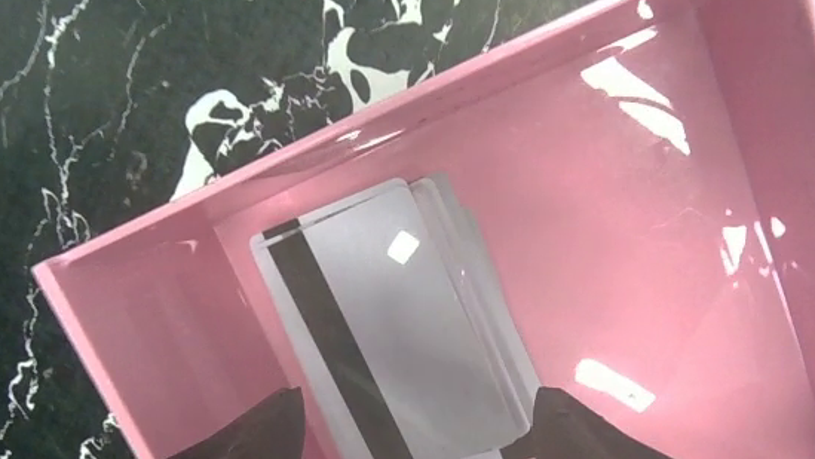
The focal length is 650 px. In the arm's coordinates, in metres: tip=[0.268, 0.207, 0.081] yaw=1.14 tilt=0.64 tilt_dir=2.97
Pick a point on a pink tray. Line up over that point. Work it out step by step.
Pink tray: pixel (640, 138)
Where the gripper would land: (429, 332)
Gap right in the image ≈ 0.061 m
Gap up in the image ≈ 0.058 m
Image right, in the arm's axes = (cos(yaw), sin(yaw)) = (cos(1.14), sin(1.14)) = (0.418, 0.909)
Image up, in the arm's axes = (-sin(yaw), cos(yaw)) = (-0.909, 0.418)
Move = gap right · image right + gap up · image up = 0.061 · (0.418, 0.909) + 0.058 · (-0.909, 0.418) = (-0.027, 0.080) m
New position = tip + move = (0.268, 0.207) + (-0.027, 0.080) = (0.241, 0.287) m
Length of the move = √((-0.027)² + 0.080²) = 0.084 m
Lined up already (within 0.02 m)? 0.084 ≥ 0.02, so no
